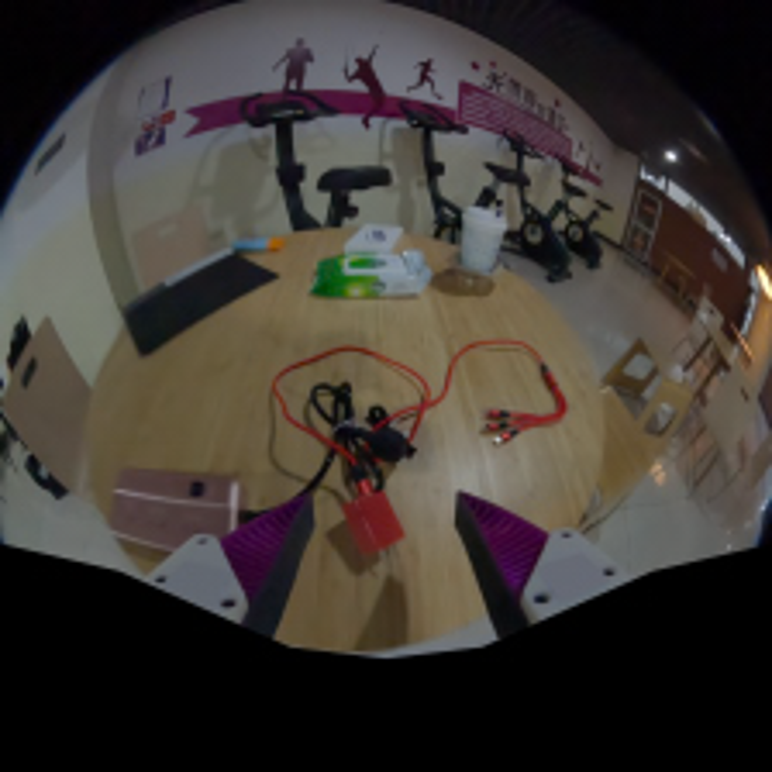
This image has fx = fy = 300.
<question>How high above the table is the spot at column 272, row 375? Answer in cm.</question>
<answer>Its height is 0.0 centimetres.</answer>
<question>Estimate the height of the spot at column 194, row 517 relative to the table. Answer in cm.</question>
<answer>It's 3.1 centimetres up.</answer>
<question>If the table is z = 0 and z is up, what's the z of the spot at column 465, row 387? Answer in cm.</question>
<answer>It's 0.0 centimetres up.</answer>
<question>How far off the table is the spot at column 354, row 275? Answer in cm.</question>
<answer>Its height is 3.6 centimetres.</answer>
